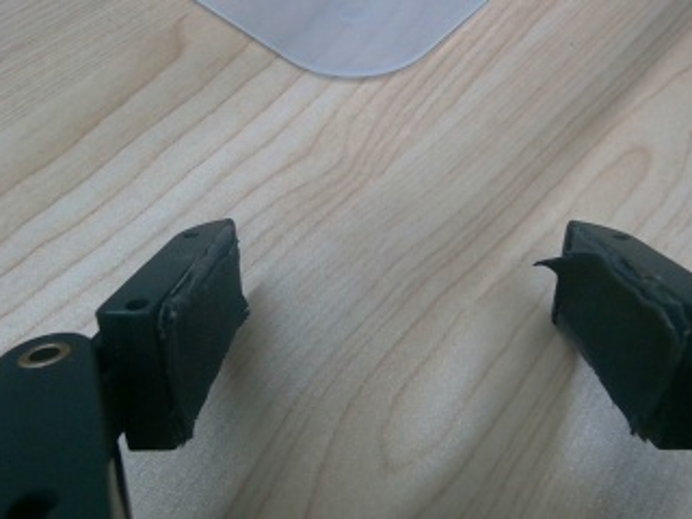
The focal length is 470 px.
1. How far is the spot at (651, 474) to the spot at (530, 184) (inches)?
3 in
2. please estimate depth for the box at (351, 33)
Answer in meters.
0.14 m
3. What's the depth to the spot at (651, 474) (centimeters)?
9 cm
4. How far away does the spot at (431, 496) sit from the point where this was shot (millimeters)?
88 mm
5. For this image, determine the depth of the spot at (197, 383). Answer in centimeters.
8 cm
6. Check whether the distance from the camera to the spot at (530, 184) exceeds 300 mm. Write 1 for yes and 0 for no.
0
